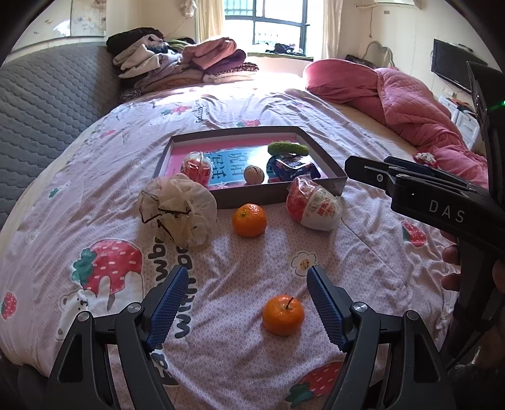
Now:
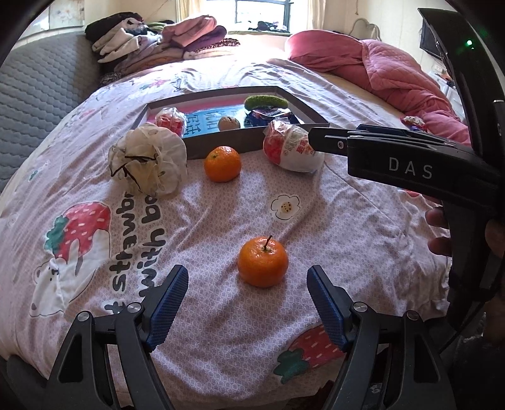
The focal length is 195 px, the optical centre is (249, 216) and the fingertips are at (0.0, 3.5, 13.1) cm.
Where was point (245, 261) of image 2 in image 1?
[270, 317]
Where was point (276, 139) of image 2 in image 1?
[300, 201]
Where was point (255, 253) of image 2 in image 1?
[279, 311]
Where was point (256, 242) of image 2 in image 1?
[280, 301]
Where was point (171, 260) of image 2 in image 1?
[204, 308]
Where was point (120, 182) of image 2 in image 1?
[151, 227]
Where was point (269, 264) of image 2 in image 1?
[289, 319]
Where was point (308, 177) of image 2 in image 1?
[325, 234]
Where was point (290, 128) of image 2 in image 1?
[313, 191]
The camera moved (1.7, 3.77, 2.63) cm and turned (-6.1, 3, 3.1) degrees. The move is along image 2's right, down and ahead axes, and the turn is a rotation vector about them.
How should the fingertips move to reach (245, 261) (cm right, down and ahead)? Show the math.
In image 1: (270, 317)
Lens distortion: too large to triangulate
Estimated depth ≈ 13.7 cm
Right of the camera = (x - centre x) · depth / focal length = (245 - 249) · 13.7 / 195 = -0.3 cm
Down from the camera = (y - centre y) · depth / focal length = (261 - 216) · 13.7 / 195 = 3.2 cm
Offset = (right, down, depth) - fingertips = (-0.3, 3.2, 13.7) - (0.0, 3.5, 13.1) = (-0.3, -0.3, 0.6) cm
Between the fingers? maybe
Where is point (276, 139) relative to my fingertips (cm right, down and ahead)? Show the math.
In image 1: (300, 201)
Lens distortion: too large to triangulate
Estimated depth ≈ 19.7 cm
Right of the camera ≈ 2.9 cm
Down from the camera ≈ -8.3 cm
Offset = (right, down, depth) - fingertips = (2.9, -8.3, 19.7) - (0.0, 3.5, 13.1) = (2.9, -11.8, 6.6) cm
Between the fingers? no
